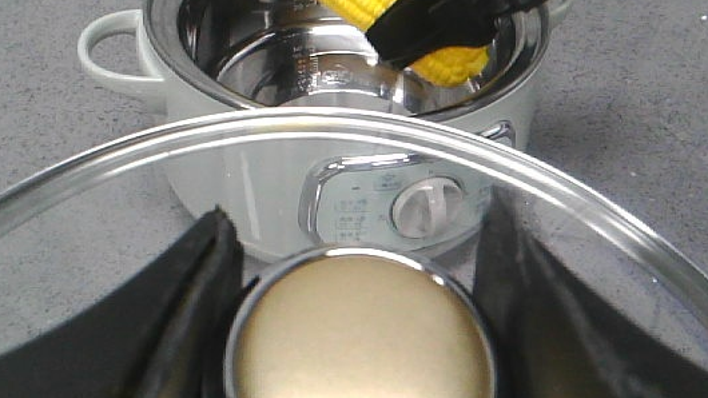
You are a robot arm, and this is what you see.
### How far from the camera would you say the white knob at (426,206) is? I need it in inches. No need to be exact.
13 in.

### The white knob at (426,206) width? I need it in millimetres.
35 mm.

